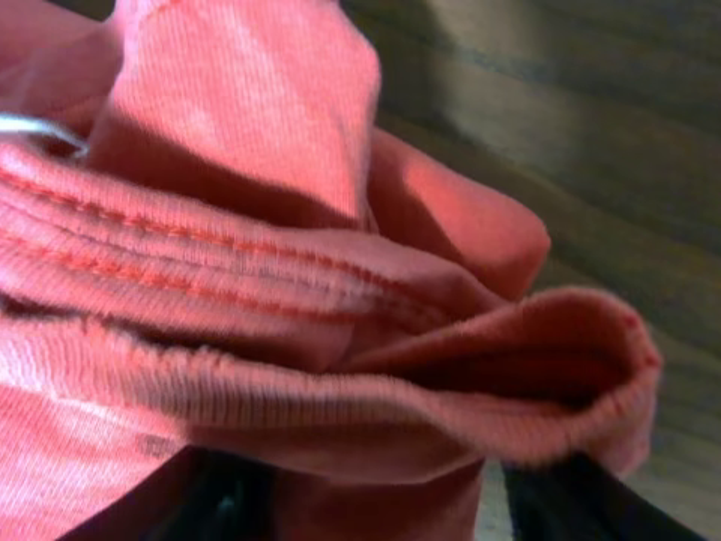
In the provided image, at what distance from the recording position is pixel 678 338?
109 mm

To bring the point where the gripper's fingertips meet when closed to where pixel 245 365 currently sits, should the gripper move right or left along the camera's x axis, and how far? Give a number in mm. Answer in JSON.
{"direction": "left", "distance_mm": 18}

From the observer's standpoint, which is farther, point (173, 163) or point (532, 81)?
point (532, 81)

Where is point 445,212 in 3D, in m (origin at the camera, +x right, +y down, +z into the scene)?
(0.016, -0.011, 0.094)

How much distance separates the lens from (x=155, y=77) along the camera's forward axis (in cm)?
7.3

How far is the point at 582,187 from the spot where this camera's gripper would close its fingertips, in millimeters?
74

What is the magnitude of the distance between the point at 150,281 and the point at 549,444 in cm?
6.3

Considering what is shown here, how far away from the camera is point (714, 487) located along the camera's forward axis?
0.356ft

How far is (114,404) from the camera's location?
66 millimetres

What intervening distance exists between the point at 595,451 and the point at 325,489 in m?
0.04

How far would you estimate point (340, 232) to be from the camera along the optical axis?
0.07 m

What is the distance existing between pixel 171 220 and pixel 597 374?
0.07m

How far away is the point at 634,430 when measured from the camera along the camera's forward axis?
0.07 metres

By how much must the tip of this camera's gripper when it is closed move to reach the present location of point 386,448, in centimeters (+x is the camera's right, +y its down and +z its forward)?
(0.1, -0.8, -2.3)

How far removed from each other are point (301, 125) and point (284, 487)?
0.195 ft

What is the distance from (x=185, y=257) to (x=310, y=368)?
0.079 ft

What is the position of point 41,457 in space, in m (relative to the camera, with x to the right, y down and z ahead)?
(-0.055, 0.032, 0.084)

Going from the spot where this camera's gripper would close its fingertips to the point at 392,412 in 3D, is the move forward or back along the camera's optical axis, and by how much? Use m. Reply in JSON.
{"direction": "back", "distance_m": 0.026}

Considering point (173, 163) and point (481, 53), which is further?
point (481, 53)

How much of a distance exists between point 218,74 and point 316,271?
3.3cm

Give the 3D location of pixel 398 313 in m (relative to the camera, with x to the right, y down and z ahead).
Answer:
(0.006, 0.007, 0.078)

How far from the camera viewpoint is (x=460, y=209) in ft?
0.31

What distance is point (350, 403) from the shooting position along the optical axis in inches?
2.66

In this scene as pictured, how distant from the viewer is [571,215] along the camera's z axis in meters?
0.11
